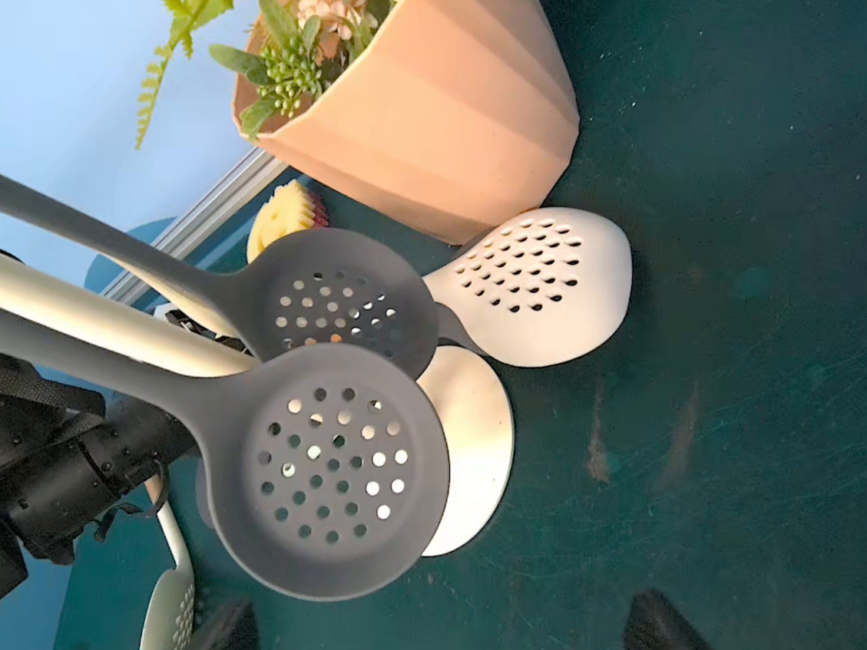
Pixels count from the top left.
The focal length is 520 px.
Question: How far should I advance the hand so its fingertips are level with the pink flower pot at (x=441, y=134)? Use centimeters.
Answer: 25.2 centimeters

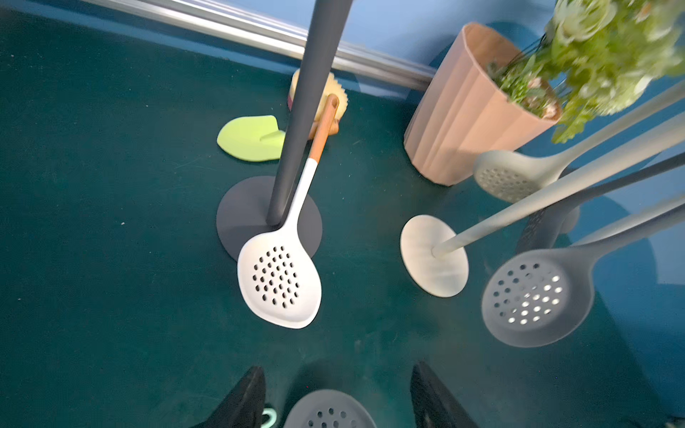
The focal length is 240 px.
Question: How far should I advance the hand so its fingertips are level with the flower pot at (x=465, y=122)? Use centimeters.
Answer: 33.0 centimeters

